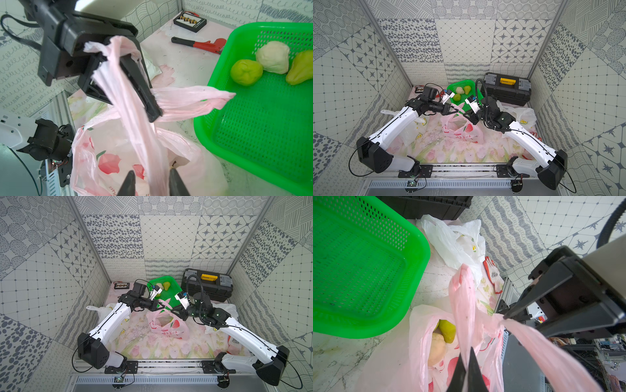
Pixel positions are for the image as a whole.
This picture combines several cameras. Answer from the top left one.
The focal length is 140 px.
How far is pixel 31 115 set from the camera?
1.992ft

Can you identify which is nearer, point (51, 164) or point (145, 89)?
point (145, 89)

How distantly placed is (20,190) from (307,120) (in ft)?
2.71

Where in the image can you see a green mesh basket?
(273, 128)

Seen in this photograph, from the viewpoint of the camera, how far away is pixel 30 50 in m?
0.48

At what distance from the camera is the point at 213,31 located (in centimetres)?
57.2

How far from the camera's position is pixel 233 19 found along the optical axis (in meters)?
0.57

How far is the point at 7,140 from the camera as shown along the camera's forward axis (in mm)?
291

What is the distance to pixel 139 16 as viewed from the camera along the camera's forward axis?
0.66m

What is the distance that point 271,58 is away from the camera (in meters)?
0.37

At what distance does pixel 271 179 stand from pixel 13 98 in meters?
0.85

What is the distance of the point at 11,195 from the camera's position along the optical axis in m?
0.42

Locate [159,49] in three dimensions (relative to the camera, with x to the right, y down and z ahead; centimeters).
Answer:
(1.1, -20.0, 60.6)

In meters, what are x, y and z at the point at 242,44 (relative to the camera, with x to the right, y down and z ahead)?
(0.259, -0.150, 0.426)

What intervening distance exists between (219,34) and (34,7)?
0.58 metres

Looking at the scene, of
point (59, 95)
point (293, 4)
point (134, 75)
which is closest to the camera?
point (134, 75)

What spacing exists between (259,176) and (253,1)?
0.51 meters

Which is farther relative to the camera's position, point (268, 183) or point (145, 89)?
point (268, 183)
